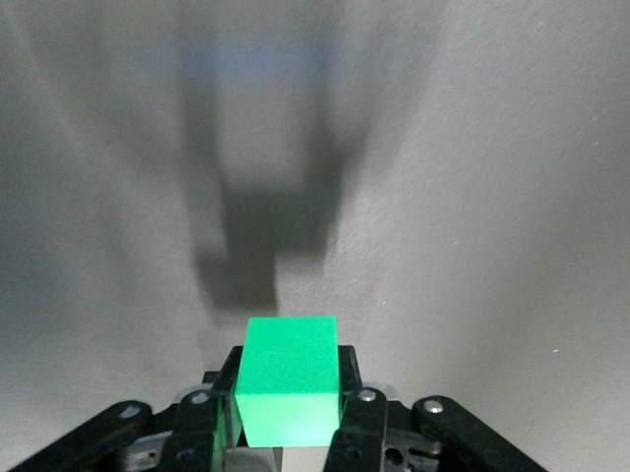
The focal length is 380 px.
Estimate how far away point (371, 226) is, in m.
0.176
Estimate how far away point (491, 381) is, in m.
0.244
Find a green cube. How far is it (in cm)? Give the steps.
Pixel: (288, 380)
Endpoints: (285, 316), (288, 446)
Apparent span = sqrt((288 - 285)**2 + (446 - 316)**2) = 130 px
Real span ~ 4.7 cm
Distance = focal length * real span / apparent span = 380 * 4.7 / 130 = 13.7 cm
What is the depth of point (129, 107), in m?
0.144
